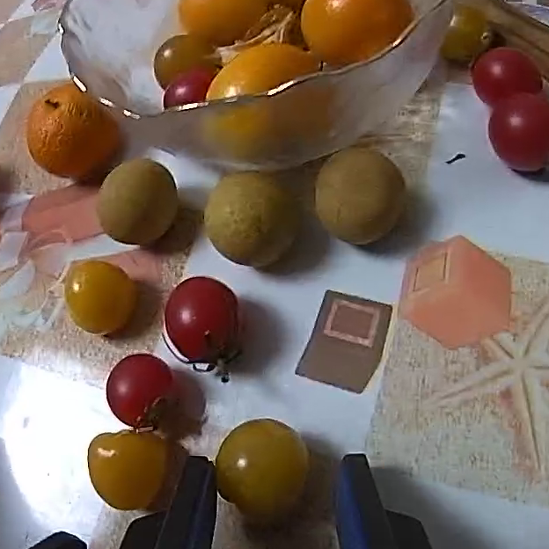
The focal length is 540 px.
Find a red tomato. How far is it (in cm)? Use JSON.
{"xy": [503, 72], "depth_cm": 13.7}
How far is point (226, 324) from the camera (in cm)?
13.4
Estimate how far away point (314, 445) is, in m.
0.134
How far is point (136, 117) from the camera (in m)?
0.129
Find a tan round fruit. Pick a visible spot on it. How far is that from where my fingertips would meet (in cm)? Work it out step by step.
Where the fingertips would meet: pixel (277, 486), depth ≈ 12.9 cm
Tan round fruit: pixel (136, 203), depth ≈ 15.2 cm
Ahead = object depth − fingertip depth = 15.2 − 12.9 = 2.3 cm
Right of the fingertips ≈ -4.1 cm
Down from the fingertips ≈ -7.6 cm
Distance = √(ahead² + right² + down²) = √(2.3² + (-4.1)² + (-7.6)²) = 8.9 cm
